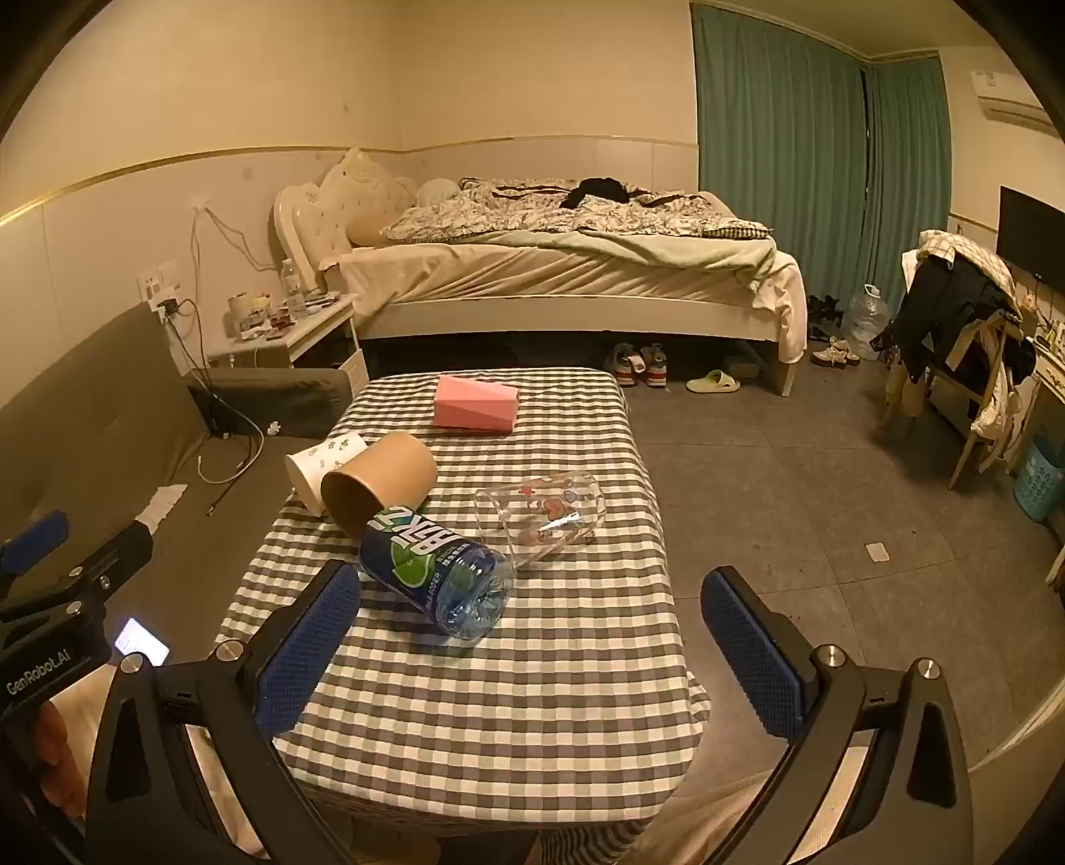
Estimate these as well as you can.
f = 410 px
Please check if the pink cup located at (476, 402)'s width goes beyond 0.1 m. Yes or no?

no

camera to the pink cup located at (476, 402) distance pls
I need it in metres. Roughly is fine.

0.48

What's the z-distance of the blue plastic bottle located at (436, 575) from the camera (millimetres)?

258

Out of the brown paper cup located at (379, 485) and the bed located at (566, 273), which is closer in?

brown paper cup

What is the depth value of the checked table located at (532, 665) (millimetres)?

265

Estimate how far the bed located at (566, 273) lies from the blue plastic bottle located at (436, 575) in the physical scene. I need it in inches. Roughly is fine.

53

